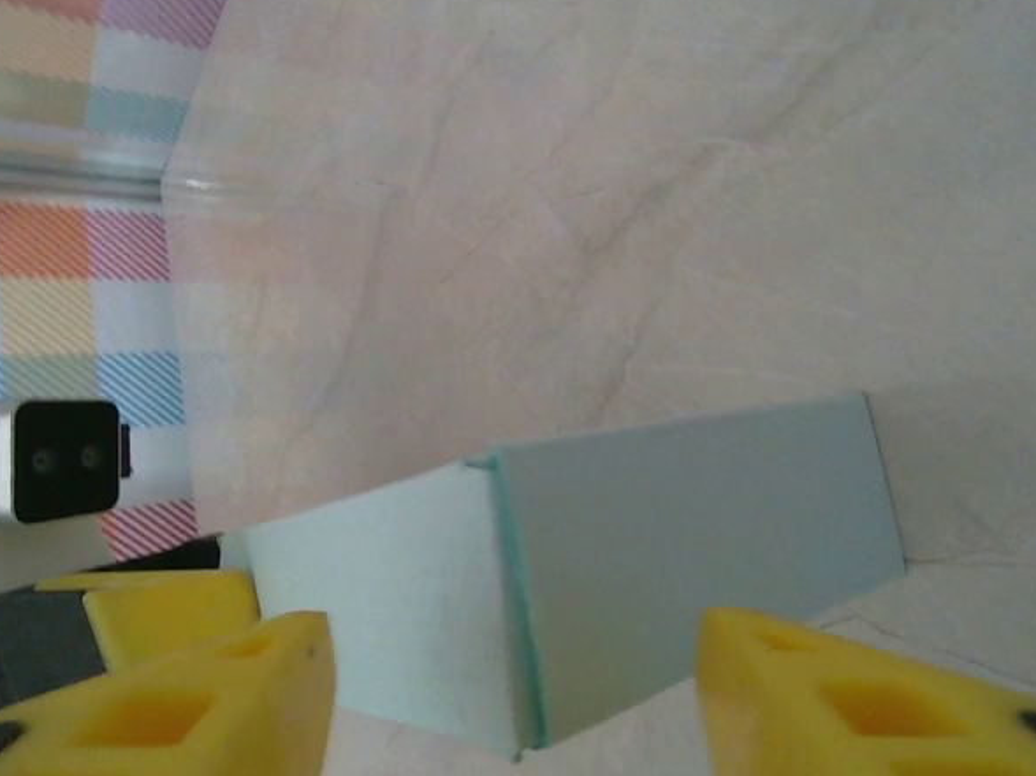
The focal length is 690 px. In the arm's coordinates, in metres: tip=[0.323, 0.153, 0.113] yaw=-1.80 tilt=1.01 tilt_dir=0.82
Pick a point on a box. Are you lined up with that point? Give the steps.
Box: at (686, 541)
Spot straight below the gripper: (558, 631)
Offset right in the image ≈ 0.000 m
Offset up in the image ≈ 0.008 m
Image right, in the arm's axes = (cos(yaw), sin(yaw)) = (cos(-1.80), sin(-1.80)) = (-0.227, -0.974)
Image up, in the arm's axes = (-sin(yaw), cos(yaw)) = (0.974, -0.227)
Move = offset right × image right + offset up × image up = 0.000 × (-0.227, -0.974) + 0.008 × (0.974, -0.227) = (0.008, -0.002) m
Target = tip + move = (0.323, 0.153) + (0.008, -0.002) = (0.331, 0.151) m
Distance to move = √(0.008² + (-0.002)²) = 0.008 m
Lined up (within 0.02 m)? 0.008 < 0.02, so yes
